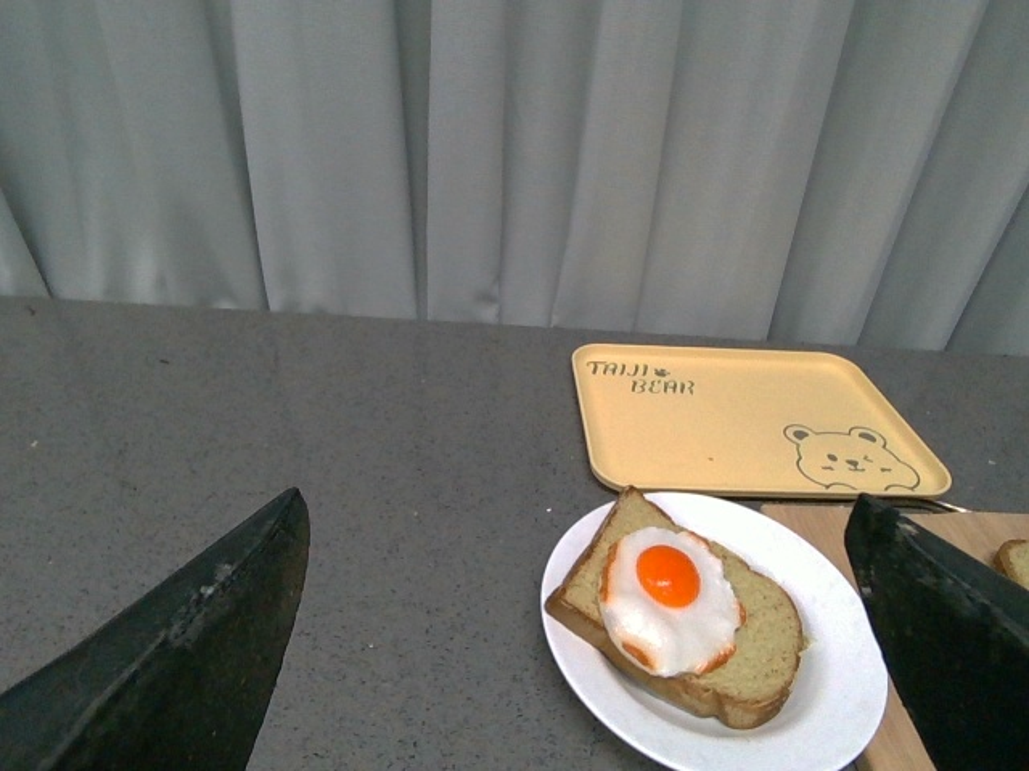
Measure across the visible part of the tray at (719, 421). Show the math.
Actual size ≈ 31.5 cm
Edge pixels: (582, 416), (913, 429)
Apparent size = √((913 − 582)² + (429 − 416)²) = 331 px
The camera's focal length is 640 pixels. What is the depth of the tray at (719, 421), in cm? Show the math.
Distance = focal length × actual size / apparent size = 640 × 31.5 / 331 = 60.9 cm
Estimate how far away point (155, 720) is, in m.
0.064
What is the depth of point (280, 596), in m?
0.088
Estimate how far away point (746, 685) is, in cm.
35.4
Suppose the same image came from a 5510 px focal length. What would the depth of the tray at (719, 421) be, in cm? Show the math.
Distance = focal length × actual size / apparent size = 5510 × 31.5 / 331 = 524.4 cm
